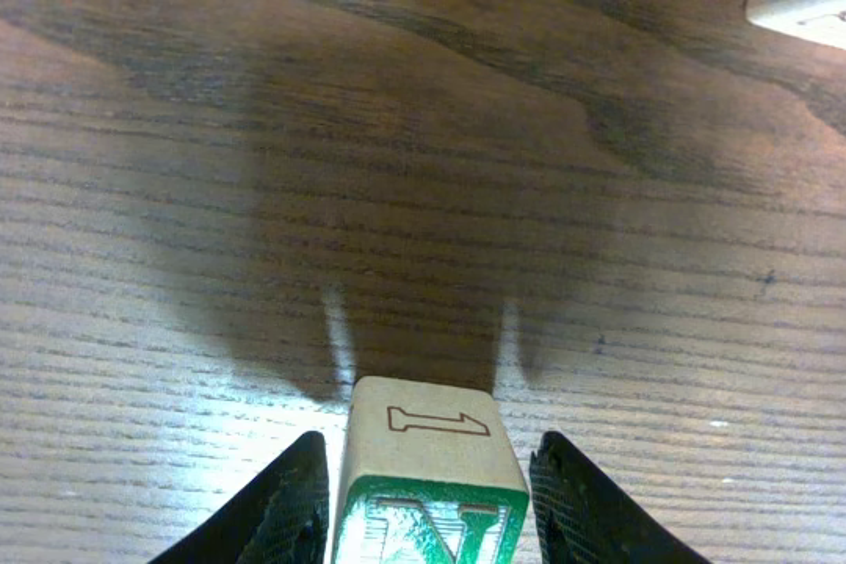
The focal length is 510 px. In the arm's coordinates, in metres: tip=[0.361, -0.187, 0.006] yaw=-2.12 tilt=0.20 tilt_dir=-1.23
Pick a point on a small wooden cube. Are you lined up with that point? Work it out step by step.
Small wooden cube: pixel (431, 508)
Spot straight below the gripper: (421, 462)
Gap right in the picture ≈ -0.001 m
Gap up in the picture ≈ 0.007 m, ignoring height (the point only appears below the landing spot because of the viewpoint)
Picture right, in the arm's axes = (cos(yaw), sin(yaw)) = (cos(-2.12), sin(-2.12)) = (-0.522, -0.853)
Picture up, in the arm's axes = (-sin(yaw), cos(yaw)) = (0.853, -0.522)
Move = gap right × picture right + gap up × picture up = -0.001 × (-0.522, -0.853) + 0.007 × (0.853, -0.522) = (0.006, -0.003) m
New position = tip + move = (0.361, -0.187) + (0.006, -0.003) = (0.367, -0.190) m
Distance to move = √(0.006² + (-0.003)²) = 0.007 m
Lined up (within 0.02 m)? 0.007 < 0.02, so yes
